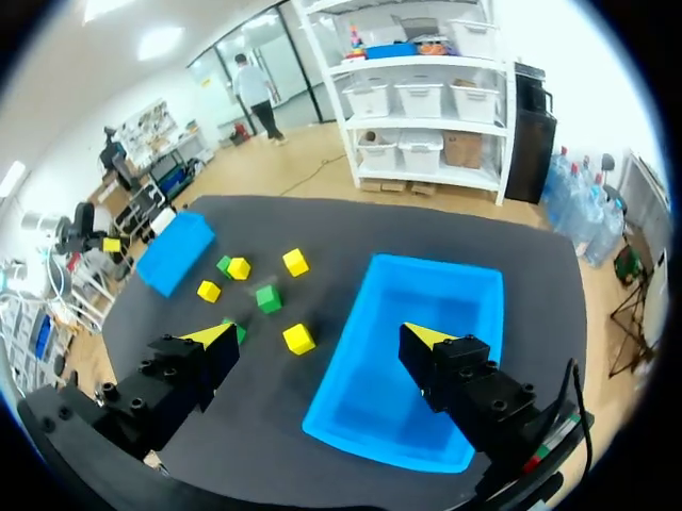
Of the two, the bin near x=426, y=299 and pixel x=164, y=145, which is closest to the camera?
bin near x=426, y=299
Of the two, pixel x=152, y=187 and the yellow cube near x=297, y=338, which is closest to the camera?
yellow cube near x=297, y=338
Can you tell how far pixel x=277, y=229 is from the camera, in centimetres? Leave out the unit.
50.2
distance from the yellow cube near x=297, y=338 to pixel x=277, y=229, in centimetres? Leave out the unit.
28.4
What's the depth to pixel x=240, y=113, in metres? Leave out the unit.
3.764
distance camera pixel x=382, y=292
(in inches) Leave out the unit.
12.4
